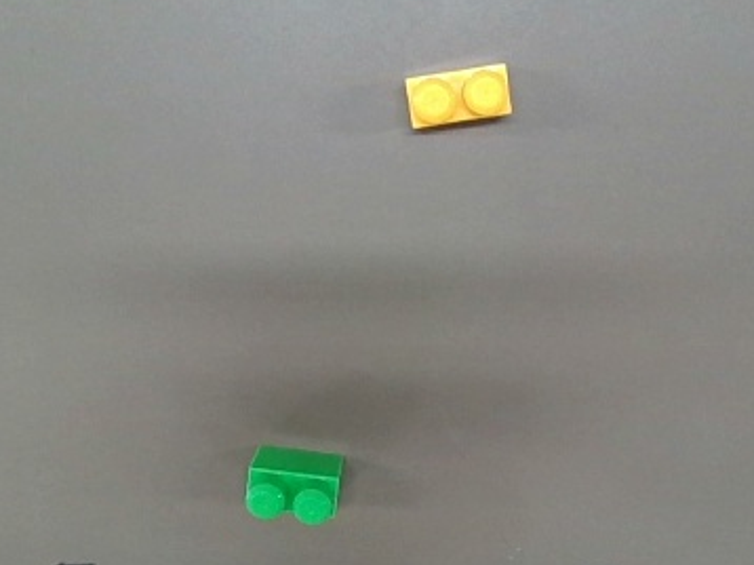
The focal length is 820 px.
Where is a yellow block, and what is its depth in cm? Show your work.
Location: (460, 95)
Endpoints: (410, 104), (508, 89)
Apparent span = √((508 − 410)² + (104 − 89)²) = 99 px
Actual span ≈ 6.1 cm
Distance = focal length × actual span / apparent span = 820 × 6.1 / 99 = 50.5 cm
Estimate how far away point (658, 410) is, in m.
0.568
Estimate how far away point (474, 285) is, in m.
0.549
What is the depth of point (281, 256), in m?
0.544
